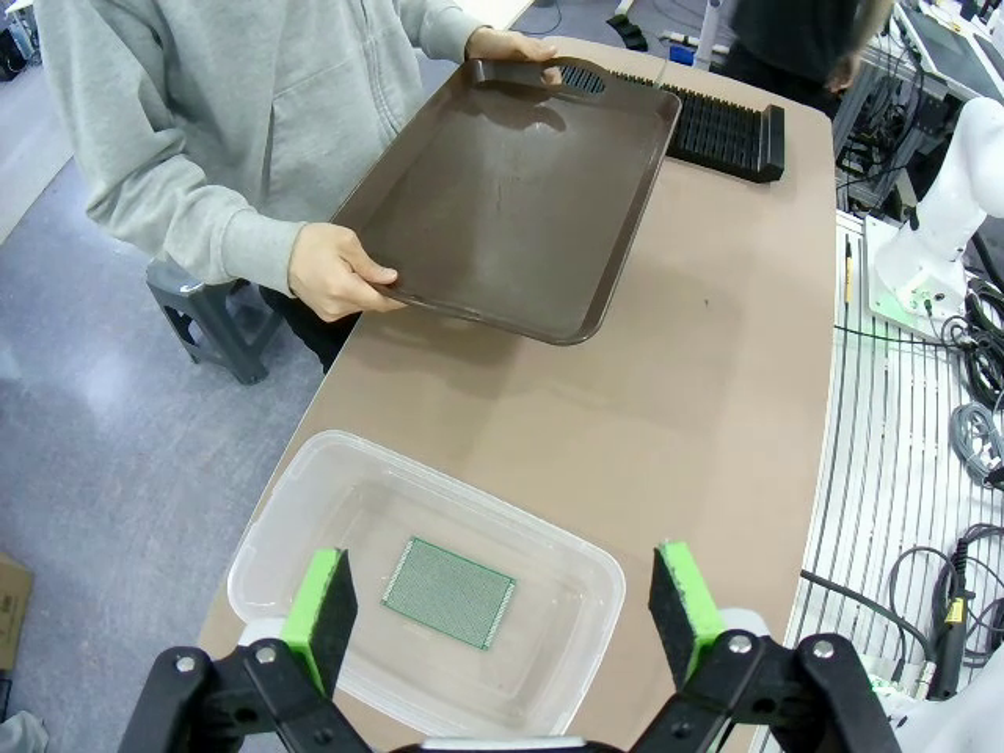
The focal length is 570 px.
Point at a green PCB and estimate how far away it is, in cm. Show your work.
Pixel: (451, 590)
Endpoints: (395, 570), (502, 616)
Span in pixels = sqrt((502 - 395)^2 + (616 - 570)^2) = 116 px
True span: about 11.8 cm
Distance = focal length * true span / span in pixels = 570 * 11.8 / 116 = 58.0 cm
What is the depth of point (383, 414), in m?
0.634
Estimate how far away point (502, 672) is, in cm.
50.9
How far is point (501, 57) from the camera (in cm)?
63.3
